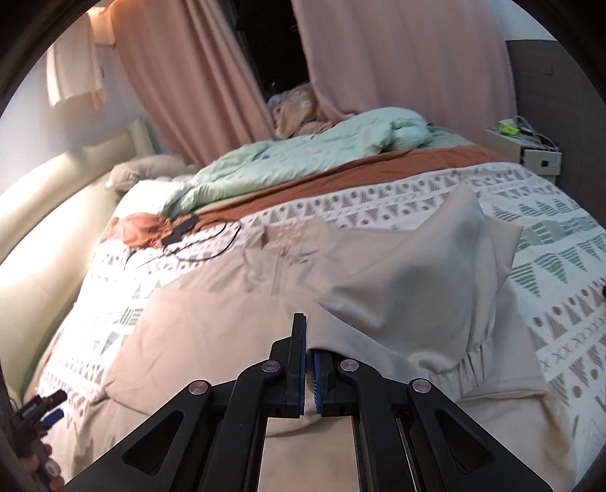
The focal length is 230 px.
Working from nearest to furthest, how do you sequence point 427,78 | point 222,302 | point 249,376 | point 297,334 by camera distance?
point 249,376
point 297,334
point 222,302
point 427,78

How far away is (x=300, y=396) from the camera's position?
6.9 cm

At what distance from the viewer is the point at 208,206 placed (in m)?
0.912

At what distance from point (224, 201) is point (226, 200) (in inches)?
0.67

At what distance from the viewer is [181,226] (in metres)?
0.742

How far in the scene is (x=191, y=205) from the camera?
0.910 meters

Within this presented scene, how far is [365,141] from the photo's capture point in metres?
0.799

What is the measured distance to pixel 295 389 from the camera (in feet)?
0.233

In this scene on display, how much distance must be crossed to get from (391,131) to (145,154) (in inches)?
60.86

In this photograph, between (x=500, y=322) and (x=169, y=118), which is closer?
(x=500, y=322)

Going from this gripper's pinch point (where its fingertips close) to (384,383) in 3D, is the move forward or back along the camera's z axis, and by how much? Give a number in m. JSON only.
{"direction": "back", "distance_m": 0.063}

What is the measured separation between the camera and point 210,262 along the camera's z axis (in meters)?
0.504

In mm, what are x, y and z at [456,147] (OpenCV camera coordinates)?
(605, -457, 720)

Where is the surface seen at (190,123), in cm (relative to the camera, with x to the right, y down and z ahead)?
(-75.7, -89.8, 119.7)

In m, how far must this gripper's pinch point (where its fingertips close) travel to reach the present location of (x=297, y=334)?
0.030

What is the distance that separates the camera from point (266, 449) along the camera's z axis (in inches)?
7.13

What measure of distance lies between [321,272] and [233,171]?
89.6 cm

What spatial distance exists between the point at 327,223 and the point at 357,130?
0.718 m

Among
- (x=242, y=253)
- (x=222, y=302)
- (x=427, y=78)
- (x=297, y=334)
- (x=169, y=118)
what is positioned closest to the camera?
(x=297, y=334)

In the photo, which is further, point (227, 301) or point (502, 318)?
point (227, 301)

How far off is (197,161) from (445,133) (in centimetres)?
153.7

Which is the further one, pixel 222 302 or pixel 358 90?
pixel 358 90

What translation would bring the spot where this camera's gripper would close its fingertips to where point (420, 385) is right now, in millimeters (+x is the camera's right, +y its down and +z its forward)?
(37, 6, -66)

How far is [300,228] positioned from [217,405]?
1.530 feet

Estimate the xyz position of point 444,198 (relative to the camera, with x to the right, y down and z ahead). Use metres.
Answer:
(0.315, -0.141, 0.453)

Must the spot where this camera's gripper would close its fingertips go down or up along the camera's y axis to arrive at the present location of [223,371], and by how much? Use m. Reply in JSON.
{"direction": "down", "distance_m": 0.114}

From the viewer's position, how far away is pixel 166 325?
37.7cm
